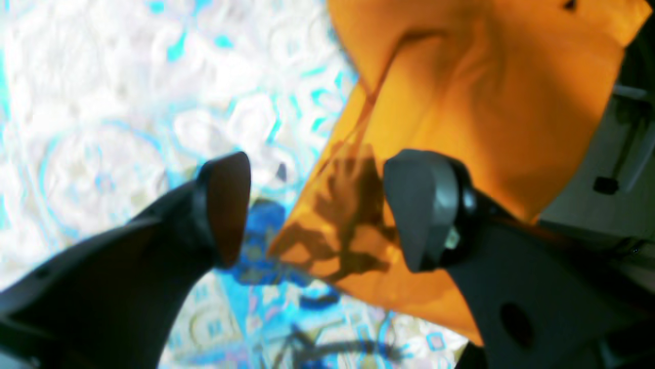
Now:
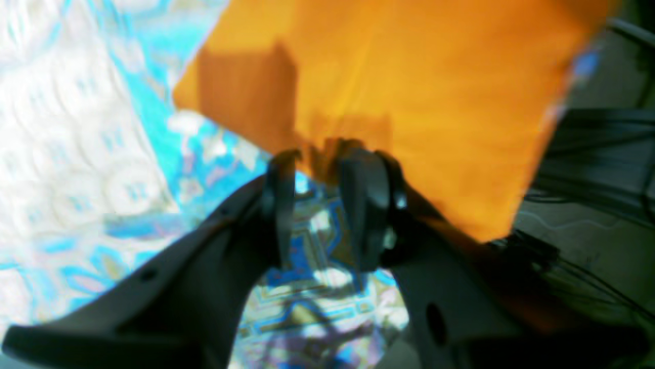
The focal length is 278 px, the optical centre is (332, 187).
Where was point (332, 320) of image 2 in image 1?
out of view
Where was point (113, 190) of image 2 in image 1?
[203, 325]
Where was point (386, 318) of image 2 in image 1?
out of view
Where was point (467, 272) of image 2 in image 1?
on the gripper
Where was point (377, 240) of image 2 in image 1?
on the gripper
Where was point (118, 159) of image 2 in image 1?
[209, 303]
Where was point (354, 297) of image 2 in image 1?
out of view
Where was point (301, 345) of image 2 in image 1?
out of view
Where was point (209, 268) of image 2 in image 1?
on the gripper
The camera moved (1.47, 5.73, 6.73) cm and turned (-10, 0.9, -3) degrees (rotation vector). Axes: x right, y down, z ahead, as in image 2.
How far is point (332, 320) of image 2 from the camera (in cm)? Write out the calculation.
Same point in image 1: out of view, so can't triangulate
Depth ≈ 17.2 cm
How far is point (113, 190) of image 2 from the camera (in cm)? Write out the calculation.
Same point in image 1: (203, 325)
Lens distortion: small
With the camera's turn undone = (203, 325) rotated by (10, -0.9, 3) degrees = (201, 263)
Parallax in x = 201 - 113 = 88 px
Pixels from centre = 201 - 332 = -131 px
Depth = (focal length × move right - pixels from centre × move ahead) / parallax = (278 × 1.47 - (-131) × 6.73) / 88 = (408.66 - (-881.63)) / 88 = 1290.29 / 88 = 14.7 cm
